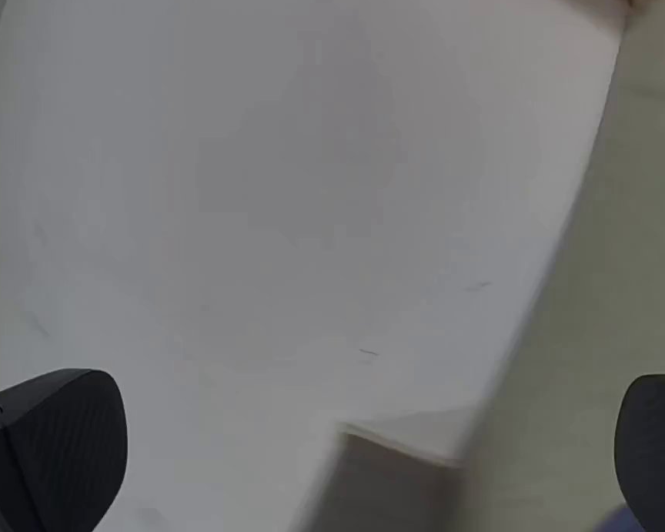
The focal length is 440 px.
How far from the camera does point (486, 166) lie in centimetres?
112.2

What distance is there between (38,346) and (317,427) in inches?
53.06

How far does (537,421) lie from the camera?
727 millimetres

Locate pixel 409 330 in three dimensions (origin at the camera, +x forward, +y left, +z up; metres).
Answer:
(1.293, -0.223, -0.197)

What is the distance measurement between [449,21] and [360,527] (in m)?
1.36

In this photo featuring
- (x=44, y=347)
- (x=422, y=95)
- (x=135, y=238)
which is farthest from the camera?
(x=44, y=347)

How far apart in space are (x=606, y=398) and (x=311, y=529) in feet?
2.44

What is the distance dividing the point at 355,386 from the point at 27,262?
1.50 m

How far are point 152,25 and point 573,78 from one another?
1.39 metres

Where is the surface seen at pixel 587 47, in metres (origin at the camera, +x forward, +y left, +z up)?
(0.959, -0.710, 0.577)

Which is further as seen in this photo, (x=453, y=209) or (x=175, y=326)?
(x=175, y=326)

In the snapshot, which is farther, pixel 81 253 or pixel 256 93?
pixel 81 253

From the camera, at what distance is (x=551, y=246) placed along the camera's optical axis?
1062 millimetres

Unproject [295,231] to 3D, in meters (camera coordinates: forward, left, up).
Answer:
(1.308, 0.112, 0.102)

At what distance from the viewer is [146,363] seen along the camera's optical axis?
5.200 ft

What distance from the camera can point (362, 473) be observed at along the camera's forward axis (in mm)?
1209

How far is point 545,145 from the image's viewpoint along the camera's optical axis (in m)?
1.06

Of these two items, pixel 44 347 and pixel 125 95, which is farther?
pixel 44 347

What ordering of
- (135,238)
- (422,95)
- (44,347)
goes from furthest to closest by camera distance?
1. (44,347)
2. (135,238)
3. (422,95)

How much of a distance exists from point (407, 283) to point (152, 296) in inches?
35.35

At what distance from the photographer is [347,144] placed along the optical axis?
1206mm

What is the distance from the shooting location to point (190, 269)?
1.44 metres

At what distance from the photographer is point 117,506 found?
1.87 meters
